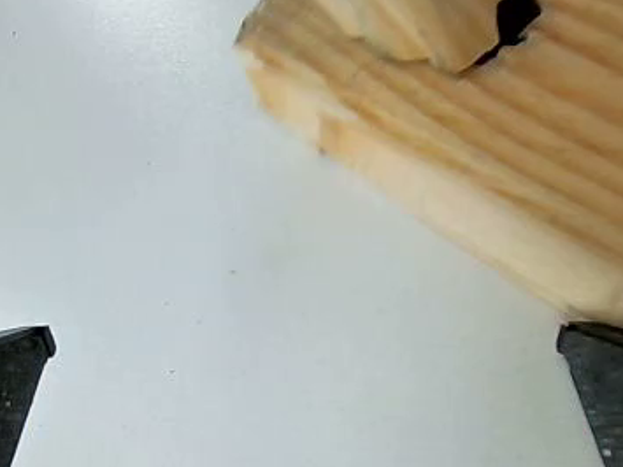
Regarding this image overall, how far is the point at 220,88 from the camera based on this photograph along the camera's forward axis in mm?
182

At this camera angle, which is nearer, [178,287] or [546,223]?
[546,223]

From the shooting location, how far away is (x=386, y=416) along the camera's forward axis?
0.104 m

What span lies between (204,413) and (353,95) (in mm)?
80

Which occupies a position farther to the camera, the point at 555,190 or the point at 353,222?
the point at 353,222

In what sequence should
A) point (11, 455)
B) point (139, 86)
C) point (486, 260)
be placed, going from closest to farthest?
point (11, 455)
point (486, 260)
point (139, 86)

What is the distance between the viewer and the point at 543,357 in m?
0.099

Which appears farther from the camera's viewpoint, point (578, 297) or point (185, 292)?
point (185, 292)

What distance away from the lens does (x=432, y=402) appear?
0.335 feet

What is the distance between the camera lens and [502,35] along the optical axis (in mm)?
111

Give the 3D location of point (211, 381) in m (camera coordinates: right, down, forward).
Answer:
(-0.024, 0.036, 0.124)

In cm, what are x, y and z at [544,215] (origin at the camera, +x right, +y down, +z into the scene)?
(3.9, -0.3, 9.2)

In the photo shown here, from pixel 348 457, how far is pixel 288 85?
0.093 metres

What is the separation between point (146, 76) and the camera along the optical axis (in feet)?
0.669

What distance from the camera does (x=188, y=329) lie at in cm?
13.5

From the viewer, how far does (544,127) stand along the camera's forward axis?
100 millimetres

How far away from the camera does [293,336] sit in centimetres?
12.1

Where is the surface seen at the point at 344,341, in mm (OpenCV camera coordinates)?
(7, 24, 116)

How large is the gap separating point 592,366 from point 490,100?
5.2 centimetres

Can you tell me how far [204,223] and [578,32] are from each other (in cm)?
9.9

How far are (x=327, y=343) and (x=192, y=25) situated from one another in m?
0.145

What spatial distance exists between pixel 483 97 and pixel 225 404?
0.279ft

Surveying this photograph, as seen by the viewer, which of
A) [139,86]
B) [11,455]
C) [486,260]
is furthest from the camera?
[139,86]
